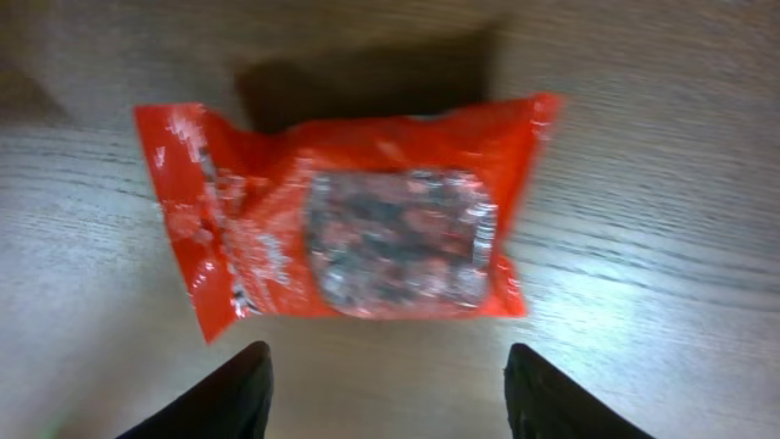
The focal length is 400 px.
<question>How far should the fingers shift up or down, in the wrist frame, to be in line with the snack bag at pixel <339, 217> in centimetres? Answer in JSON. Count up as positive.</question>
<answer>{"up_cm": 1.5}</answer>
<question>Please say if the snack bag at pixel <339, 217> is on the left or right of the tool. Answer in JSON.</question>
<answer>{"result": "left"}</answer>
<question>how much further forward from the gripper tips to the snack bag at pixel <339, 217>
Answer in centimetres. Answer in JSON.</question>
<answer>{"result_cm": 5.2}</answer>
